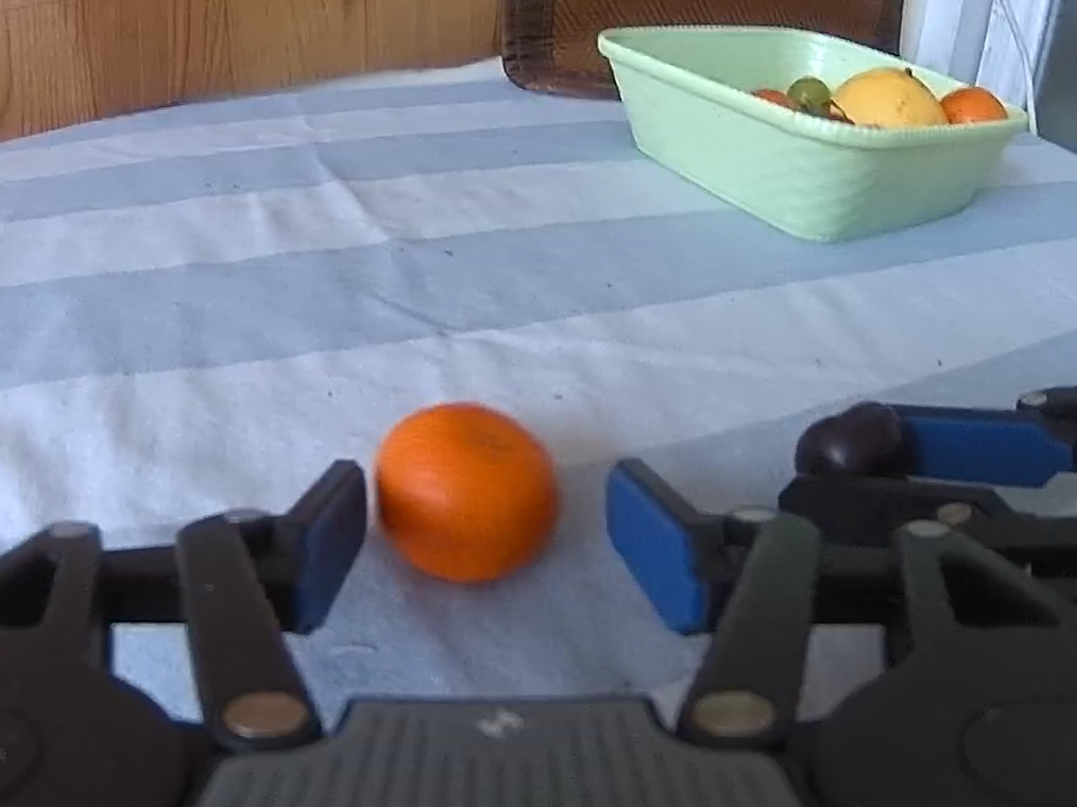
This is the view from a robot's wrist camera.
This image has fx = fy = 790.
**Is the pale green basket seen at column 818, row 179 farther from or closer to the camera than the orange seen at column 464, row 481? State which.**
Farther.

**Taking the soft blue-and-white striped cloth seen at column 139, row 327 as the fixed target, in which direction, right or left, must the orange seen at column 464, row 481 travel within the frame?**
Left.

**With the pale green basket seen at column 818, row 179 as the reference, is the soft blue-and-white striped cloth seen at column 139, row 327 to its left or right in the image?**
Left.

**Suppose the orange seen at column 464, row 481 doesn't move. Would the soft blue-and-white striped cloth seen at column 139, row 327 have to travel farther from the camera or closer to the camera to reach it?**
Closer.

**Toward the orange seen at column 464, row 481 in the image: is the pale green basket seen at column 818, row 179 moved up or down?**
Down.

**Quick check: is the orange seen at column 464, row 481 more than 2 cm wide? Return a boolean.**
True

